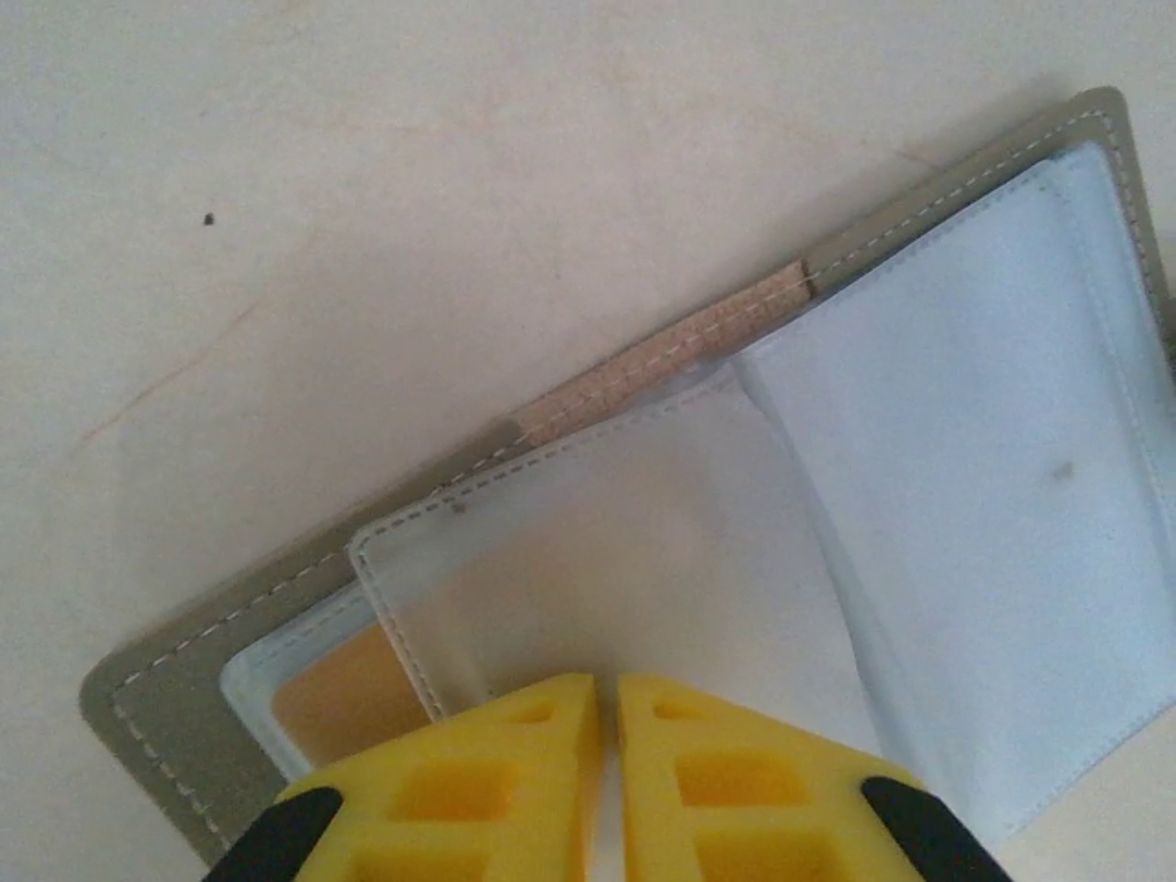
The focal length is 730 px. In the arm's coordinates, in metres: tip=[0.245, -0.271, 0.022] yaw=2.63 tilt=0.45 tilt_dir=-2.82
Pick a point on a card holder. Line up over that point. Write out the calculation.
Card holder: at (772, 515)
Going straight down, the gripper lands at: (582, 680)
Offset right in the picture ≈ 0.028 m
Offset up in the picture ≈ 0.022 m
Picture right, in the arm's axes = (cos(yaw), sin(yaw)) = (cos(2.63), sin(2.63)) = (-0.872, 0.490)
Picture up, in the arm's axes = (-sin(yaw), cos(yaw)) = (-0.490, -0.872)
Move = offset right × picture right + offset up × picture up = 0.028 × (-0.872, 0.490) + 0.022 × (-0.490, -0.872) = (-0.035, -0.005) m
New position = tip + move = (0.245, -0.271) + (-0.035, -0.005) = (0.210, -0.276) m
Length of the move = √((-0.035)² + (-0.005)²) = 0.035 m
Lined up before moving (within 0.02 m)? 0.035 ≥ 0.02, so no
